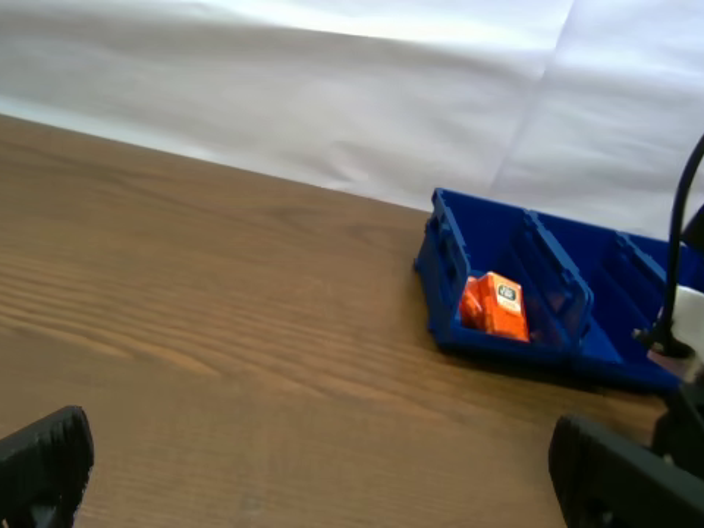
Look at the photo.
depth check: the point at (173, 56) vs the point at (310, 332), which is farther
point at (173, 56)
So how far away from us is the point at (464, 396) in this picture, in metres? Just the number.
0.36
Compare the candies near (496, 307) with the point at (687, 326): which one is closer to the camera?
point at (687, 326)
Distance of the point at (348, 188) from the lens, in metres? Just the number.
0.61
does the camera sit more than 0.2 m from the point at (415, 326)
Yes
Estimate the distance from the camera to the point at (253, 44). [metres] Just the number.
0.53
